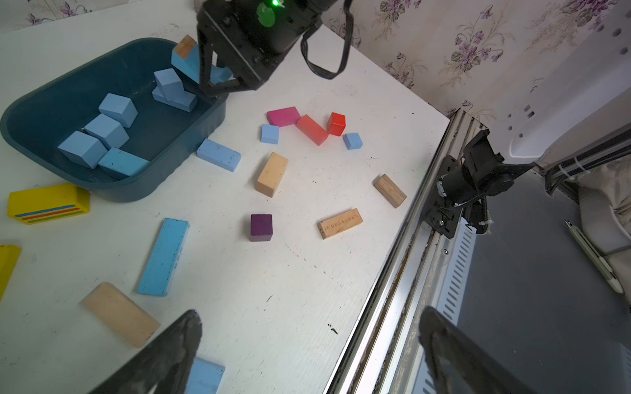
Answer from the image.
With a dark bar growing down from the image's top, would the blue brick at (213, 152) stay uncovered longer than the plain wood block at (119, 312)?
no

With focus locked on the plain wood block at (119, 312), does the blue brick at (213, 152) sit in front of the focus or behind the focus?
behind the focus

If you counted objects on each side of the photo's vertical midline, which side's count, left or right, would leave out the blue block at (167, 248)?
right

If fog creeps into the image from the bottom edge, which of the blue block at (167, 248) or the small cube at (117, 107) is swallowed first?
the blue block

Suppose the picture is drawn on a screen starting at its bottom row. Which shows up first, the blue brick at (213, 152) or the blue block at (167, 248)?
the blue block

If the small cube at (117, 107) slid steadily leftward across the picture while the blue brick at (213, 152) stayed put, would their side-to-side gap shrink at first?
no

